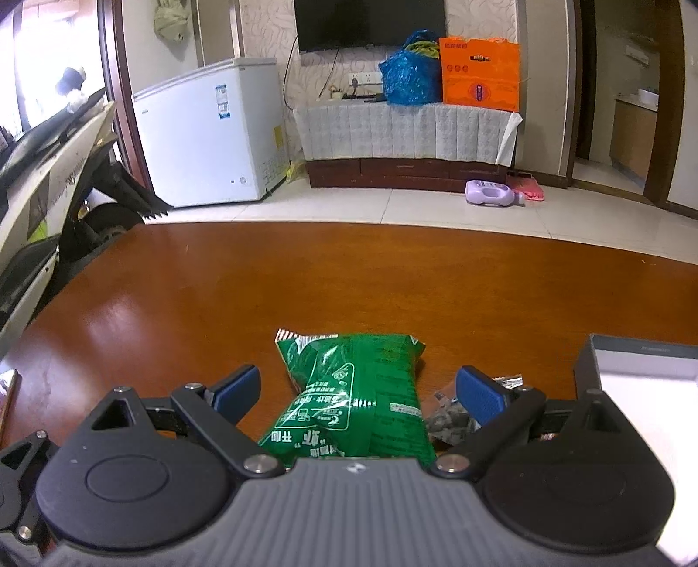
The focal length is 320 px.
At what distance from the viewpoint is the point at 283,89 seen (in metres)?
2.10

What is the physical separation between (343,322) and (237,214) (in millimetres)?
1820

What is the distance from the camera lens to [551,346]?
0.29 m

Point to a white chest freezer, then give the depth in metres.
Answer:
(210, 134), 1.713 metres

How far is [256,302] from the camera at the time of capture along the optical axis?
1.262ft

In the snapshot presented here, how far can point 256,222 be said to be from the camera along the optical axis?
56.1 cm

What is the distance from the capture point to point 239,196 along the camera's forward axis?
6.508 ft

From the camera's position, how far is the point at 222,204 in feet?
6.91

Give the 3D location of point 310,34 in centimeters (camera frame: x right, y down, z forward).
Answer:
(-31.4, -185.4, 172.2)

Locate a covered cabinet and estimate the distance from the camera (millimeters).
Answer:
(406, 131), 1718 millimeters

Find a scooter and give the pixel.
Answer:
[53,175]

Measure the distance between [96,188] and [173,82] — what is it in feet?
3.62

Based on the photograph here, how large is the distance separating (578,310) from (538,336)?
3.20 inches

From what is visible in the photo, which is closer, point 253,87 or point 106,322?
point 106,322

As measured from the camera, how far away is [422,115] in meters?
1.63

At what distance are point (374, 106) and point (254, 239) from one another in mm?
1553

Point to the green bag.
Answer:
[358,401]

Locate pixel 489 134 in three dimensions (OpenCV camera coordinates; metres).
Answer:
(0.772, -0.929, 1.591)

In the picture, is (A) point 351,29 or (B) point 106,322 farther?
(A) point 351,29

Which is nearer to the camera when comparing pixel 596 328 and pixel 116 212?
pixel 596 328

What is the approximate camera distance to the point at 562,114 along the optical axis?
5.526 ft
